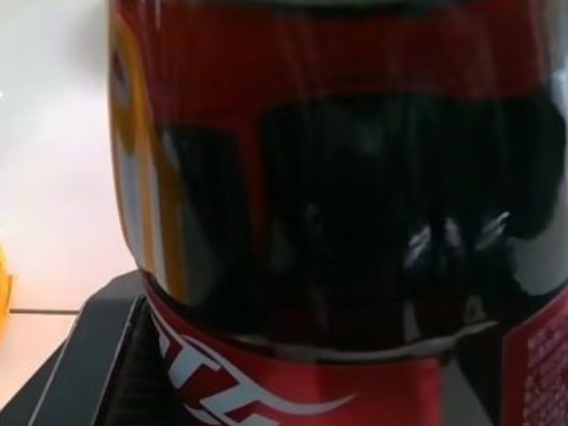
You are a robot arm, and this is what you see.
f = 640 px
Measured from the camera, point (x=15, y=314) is 200 millimeters away.
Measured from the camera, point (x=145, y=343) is 70 millimeters away.
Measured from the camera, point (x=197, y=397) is 64 millimeters away.
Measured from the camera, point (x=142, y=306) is 73 millimeters away.
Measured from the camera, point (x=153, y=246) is 60 millimeters away.
